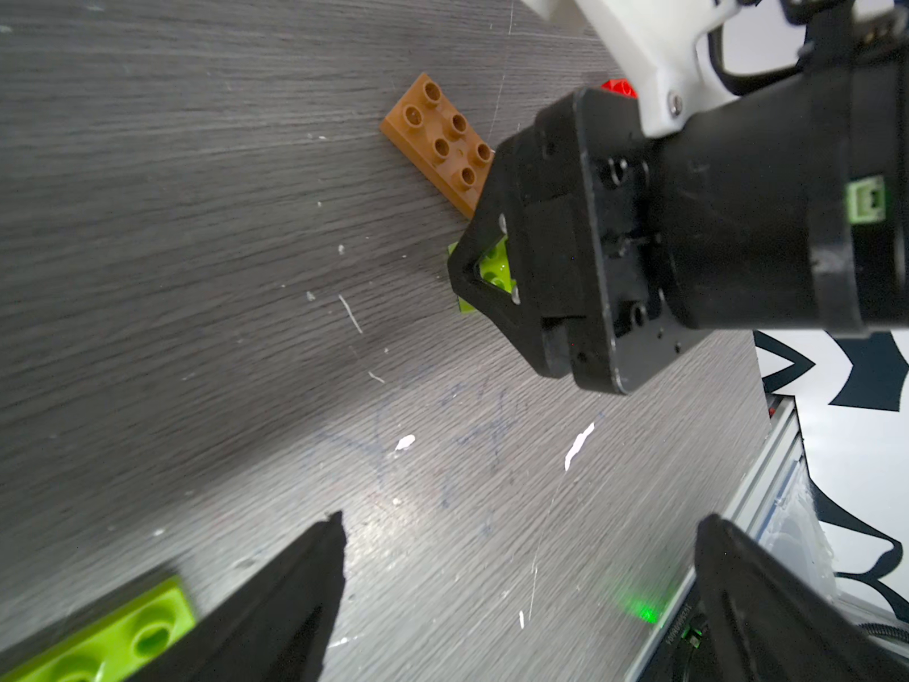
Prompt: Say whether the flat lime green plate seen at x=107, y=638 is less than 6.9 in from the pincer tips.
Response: yep

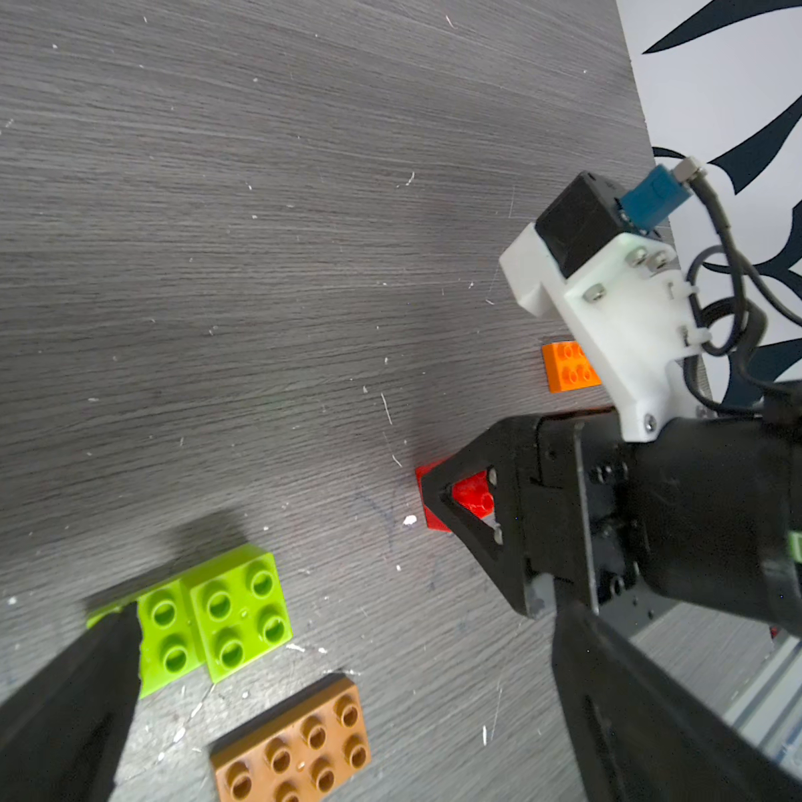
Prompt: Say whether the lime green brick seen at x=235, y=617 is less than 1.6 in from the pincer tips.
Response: nope

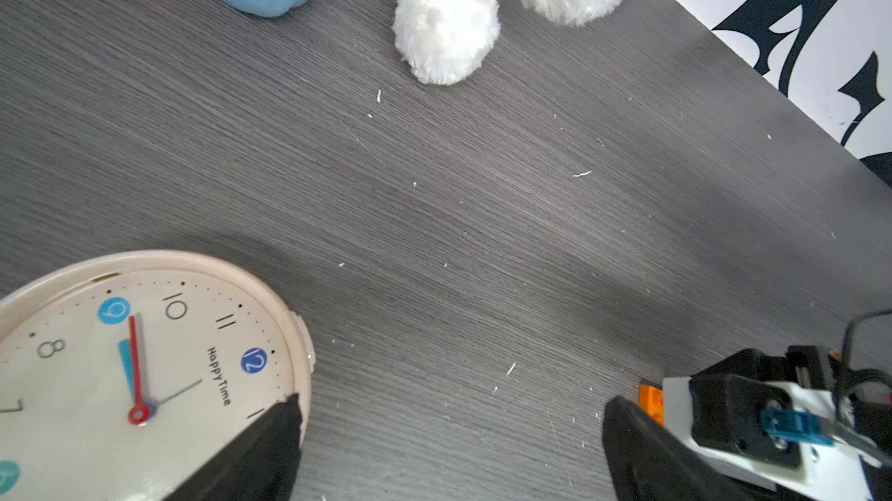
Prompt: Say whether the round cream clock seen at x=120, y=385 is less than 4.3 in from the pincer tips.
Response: nope

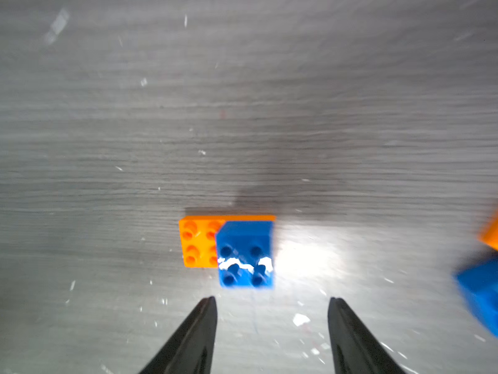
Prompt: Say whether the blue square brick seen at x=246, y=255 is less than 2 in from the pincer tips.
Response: yep

